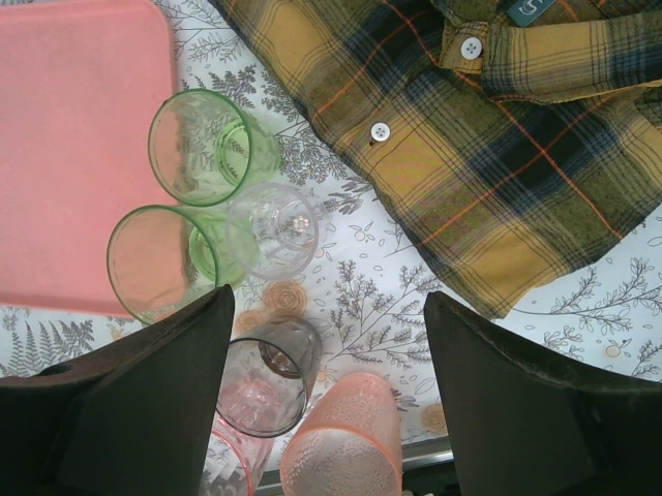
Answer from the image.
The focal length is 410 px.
- How far off is the point at (271,472) from the point at (537,405) (centimetres)?
- Approx. 36.8 centimeters.
- Along the viewing direction, how far away is the point at (310,222) (centimetres)?
- Approx. 32.3 centimeters.
- What distance separates the point at (241,221) from the point at (310,222) (centimetres)?
- Approx. 6.5 centimeters.
- Work out how far the point at (537,405) is from the camera's viewpoint. Measure in centimetres.
- Approx. 6.9 centimeters.
- Check whether the distance from the camera to the point at (116,476) exceeds 18 centimeters. True or false?
- False.
- In the actual world, the point at (116,476) is how far from the point at (518,127) (centimetres)?
- Approx. 26.0 centimeters.
- Let me know the depth of the point at (518,127). Measure in centimetres.
- Approx. 24.9 centimeters.
- Would you say the point at (39,134) lies more than 20 centimeters from where the camera is? True or false?
- True.
